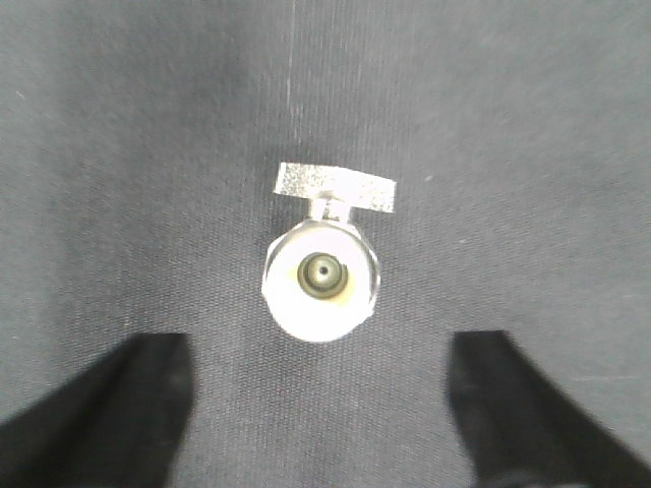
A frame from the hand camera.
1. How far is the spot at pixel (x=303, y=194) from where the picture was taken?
0.197 m
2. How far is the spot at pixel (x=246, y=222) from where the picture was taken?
0.249 m
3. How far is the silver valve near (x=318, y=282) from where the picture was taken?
0.176 m
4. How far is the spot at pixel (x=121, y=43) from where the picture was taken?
0.238 m
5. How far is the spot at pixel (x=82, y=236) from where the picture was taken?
0.245 m
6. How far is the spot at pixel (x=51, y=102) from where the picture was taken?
0.240 m
